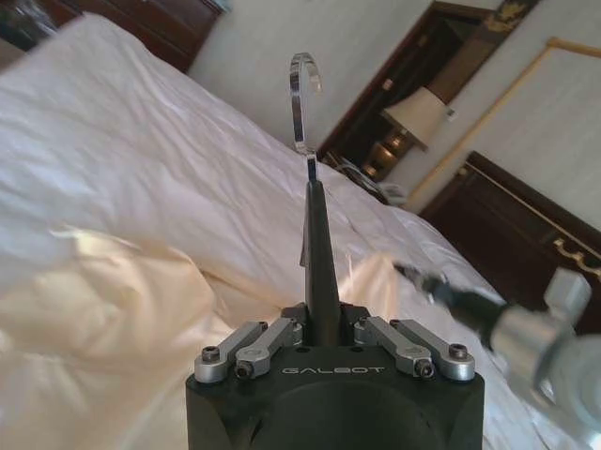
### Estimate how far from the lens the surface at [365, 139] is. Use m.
3.970 m

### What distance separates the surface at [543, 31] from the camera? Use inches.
95.4 in

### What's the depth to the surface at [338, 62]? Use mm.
3615 mm

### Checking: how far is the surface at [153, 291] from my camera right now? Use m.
0.432 m

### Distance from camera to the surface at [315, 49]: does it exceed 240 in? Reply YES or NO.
NO

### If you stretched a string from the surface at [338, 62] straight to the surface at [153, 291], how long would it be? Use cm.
365.4 cm

